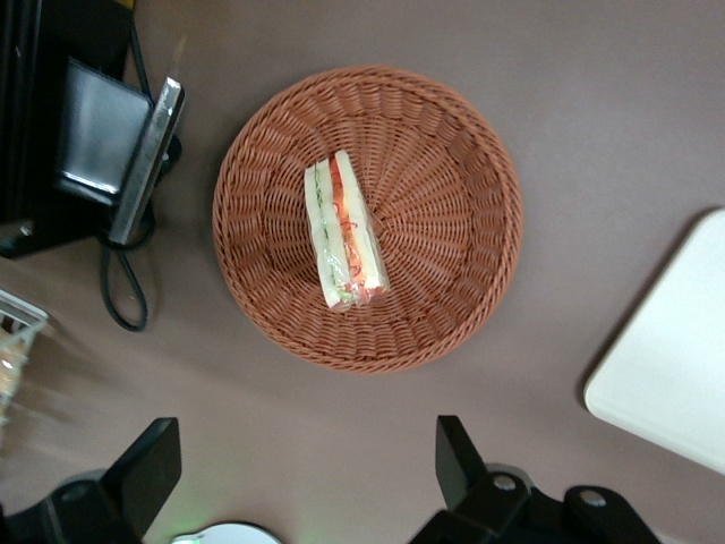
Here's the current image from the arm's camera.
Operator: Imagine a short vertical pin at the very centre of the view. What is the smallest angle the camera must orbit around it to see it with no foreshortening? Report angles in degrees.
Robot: 74
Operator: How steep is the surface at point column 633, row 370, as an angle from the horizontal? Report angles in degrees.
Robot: 1
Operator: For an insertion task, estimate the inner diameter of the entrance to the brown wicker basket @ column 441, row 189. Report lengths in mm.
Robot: 273
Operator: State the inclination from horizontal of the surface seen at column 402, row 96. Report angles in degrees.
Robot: 60
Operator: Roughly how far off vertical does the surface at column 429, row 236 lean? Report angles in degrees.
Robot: 84
